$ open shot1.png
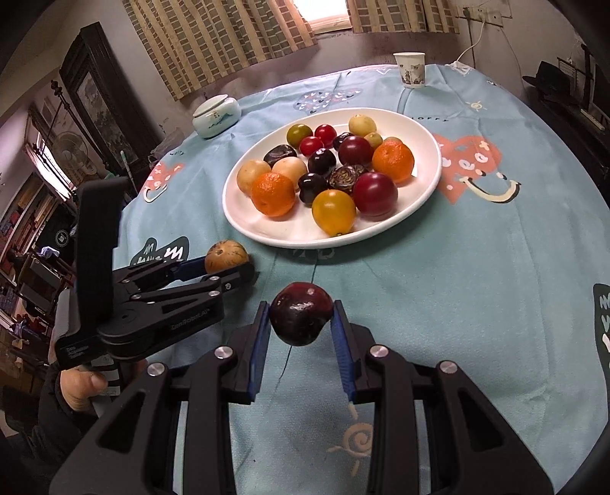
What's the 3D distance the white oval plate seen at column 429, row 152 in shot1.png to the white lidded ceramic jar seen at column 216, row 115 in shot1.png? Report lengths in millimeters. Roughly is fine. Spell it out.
Five hundred three millimetres.

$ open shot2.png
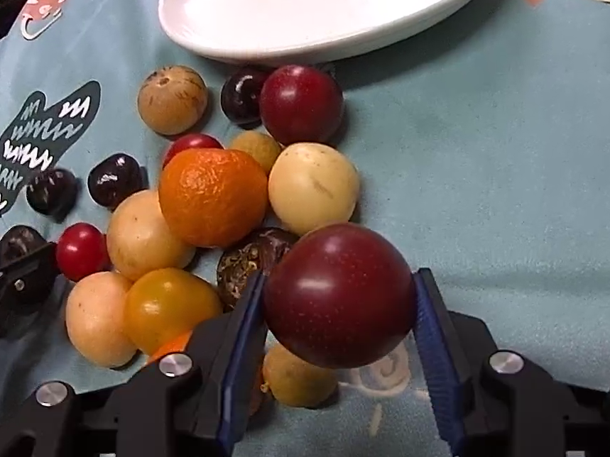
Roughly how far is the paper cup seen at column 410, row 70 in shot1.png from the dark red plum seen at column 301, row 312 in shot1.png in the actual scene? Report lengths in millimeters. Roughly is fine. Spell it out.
Five hundred thirty millimetres.

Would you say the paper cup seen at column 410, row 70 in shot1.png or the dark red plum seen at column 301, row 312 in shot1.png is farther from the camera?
The paper cup.

